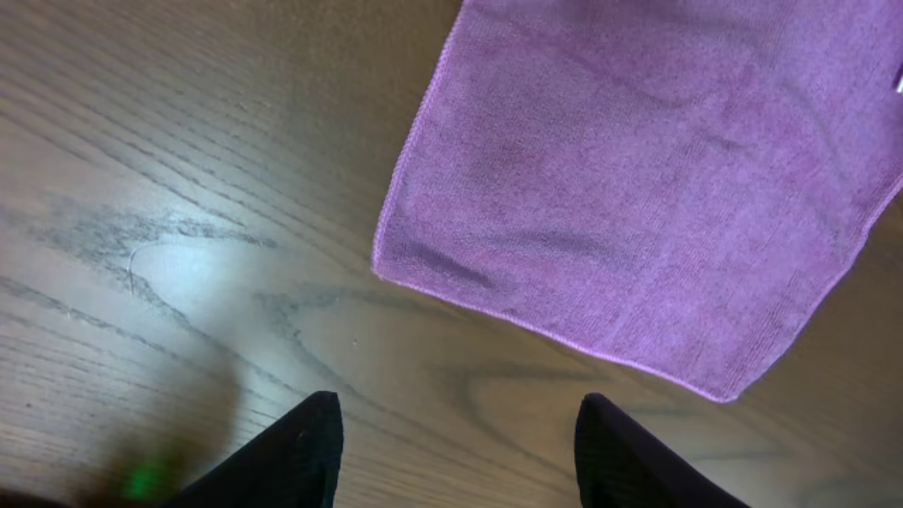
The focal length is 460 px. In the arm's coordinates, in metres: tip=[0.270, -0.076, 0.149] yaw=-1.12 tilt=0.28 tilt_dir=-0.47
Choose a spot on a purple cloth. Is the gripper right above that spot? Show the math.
Purple cloth: pixel (651, 168)
Spot straight below the gripper: (385, 233)
Gap right in the image ~ 0.154 m
Gap up in the image ~ 0.033 m
Image right, in the arm's axes = (cos(yaw), sin(yaw)) = (cos(-1.12), sin(-1.12)) = (0.436, -0.900)
Image up, in the arm's axes = (-sin(yaw), cos(yaw)) = (0.900, 0.436)
Move = gap right * image right + gap up * image up = 0.154 * (0.436, -0.900) + 0.033 * (0.900, 0.436) = (0.097, -0.124) m
Target = tip + move = (0.270, -0.076) + (0.097, -0.124) = (0.367, -0.200) m
Distance to move = sqrt(0.097**2 + (-0.124)**2) = 0.157 m
Lined up (within 0.02 m)? 0.157 >= 0.02, so no
